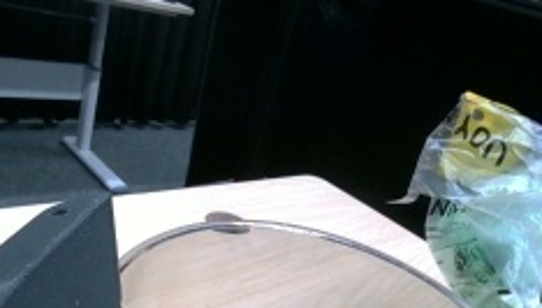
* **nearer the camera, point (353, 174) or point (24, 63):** point (353, 174)
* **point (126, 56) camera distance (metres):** 2.57
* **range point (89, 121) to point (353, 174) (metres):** 1.19
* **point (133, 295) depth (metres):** 0.20
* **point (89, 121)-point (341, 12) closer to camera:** point (341, 12)
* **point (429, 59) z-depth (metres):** 1.45
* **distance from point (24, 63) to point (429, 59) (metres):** 1.49
